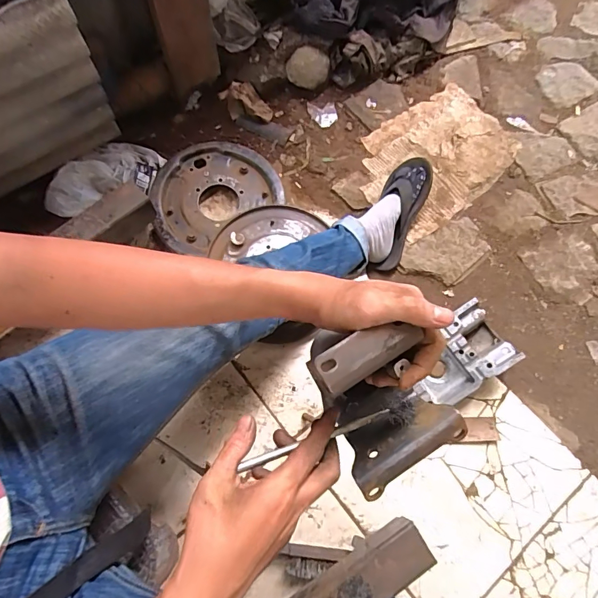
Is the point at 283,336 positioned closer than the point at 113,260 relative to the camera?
No

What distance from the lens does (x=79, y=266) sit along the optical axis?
30.4 centimetres

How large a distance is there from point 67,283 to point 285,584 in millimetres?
655

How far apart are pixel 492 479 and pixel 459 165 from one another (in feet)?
2.343

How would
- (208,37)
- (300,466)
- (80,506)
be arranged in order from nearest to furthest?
(300,466), (80,506), (208,37)

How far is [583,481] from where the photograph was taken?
30.43 inches

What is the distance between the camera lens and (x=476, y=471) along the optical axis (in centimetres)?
77.4

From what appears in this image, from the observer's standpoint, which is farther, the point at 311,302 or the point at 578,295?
the point at 578,295

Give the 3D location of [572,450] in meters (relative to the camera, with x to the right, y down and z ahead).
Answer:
(0.527, 0.292, 0.791)

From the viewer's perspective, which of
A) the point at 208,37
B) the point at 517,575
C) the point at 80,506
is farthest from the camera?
the point at 208,37

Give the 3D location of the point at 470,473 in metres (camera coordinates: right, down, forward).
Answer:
(0.324, 0.330, 0.773)

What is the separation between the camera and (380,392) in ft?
1.279

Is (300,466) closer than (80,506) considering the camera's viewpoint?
Yes

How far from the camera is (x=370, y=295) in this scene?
0.292 metres

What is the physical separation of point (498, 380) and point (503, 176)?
0.506m

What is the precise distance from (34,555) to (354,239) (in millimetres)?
672

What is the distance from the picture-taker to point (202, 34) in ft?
2.884

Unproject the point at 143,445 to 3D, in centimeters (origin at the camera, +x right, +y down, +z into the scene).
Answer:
(-18.2, 17.2, 47.8)

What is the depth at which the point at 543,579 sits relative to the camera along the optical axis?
2.342 feet

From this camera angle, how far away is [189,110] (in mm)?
1000

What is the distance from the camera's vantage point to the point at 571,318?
88.7cm

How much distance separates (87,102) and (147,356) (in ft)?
1.880

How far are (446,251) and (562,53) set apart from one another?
739mm
